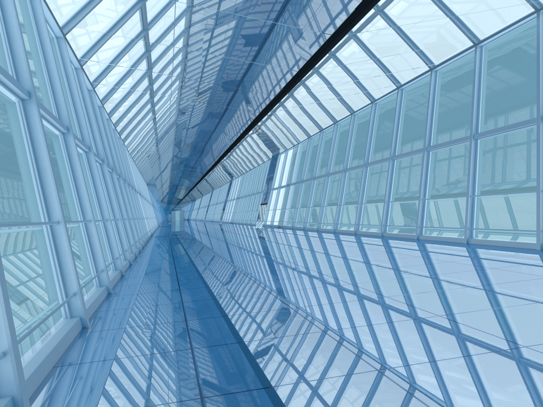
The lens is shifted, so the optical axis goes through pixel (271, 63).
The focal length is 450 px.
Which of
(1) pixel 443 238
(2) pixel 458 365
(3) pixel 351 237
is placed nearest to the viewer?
(2) pixel 458 365

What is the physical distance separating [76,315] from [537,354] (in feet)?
12.3

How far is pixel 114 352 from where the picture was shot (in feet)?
10.8

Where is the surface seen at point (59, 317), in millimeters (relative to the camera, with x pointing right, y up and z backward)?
(-7575, -9047, -16013)

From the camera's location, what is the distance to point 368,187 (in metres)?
34.6

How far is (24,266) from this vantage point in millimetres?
17460

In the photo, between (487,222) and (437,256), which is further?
(487,222)

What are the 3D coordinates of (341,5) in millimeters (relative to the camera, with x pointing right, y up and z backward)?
(989, 819, -6320)

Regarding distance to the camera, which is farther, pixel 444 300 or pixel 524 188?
pixel 524 188

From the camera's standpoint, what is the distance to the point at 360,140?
37696 mm

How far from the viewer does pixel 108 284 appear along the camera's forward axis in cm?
599

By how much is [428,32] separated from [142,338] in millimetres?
6998

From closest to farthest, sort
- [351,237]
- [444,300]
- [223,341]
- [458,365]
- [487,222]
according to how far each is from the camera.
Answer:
[458,365], [223,341], [444,300], [351,237], [487,222]

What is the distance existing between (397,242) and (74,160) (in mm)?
7674

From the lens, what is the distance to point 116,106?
14273mm

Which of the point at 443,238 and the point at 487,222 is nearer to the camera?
the point at 443,238

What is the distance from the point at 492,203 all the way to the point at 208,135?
33.3 meters

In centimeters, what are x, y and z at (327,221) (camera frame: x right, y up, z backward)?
(422, -1194, -3390)

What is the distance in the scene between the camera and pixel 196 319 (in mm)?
4172

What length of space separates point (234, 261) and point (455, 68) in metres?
41.7

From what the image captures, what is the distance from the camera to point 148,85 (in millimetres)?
11540

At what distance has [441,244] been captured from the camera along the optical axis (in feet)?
31.6

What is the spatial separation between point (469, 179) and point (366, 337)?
7562mm
